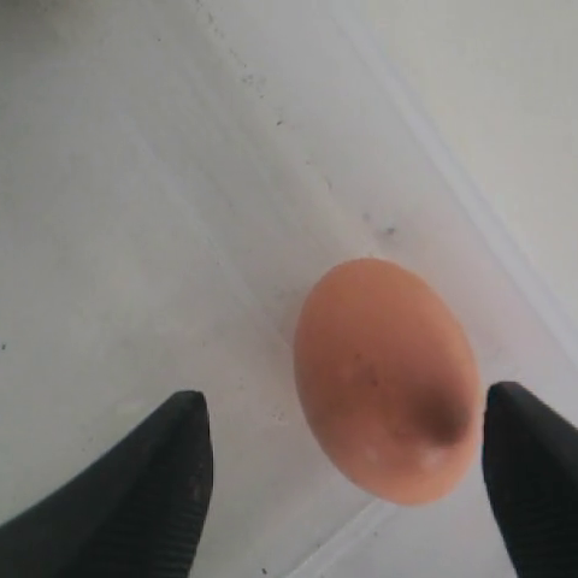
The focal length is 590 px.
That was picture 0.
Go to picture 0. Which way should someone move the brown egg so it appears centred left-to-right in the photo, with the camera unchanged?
left
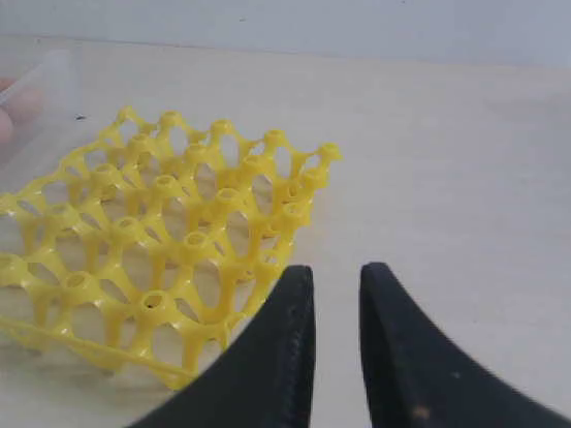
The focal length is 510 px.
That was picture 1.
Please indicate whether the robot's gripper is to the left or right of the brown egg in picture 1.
right
